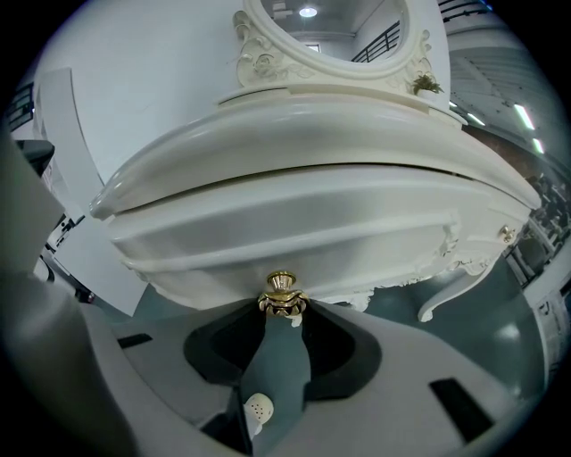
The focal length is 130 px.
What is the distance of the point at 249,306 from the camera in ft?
0.281

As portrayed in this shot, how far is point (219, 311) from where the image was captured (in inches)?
2.85

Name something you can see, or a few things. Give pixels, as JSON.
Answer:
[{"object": "gold knob", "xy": [282, 294]}, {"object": "carved table leg", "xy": [446, 299]}]
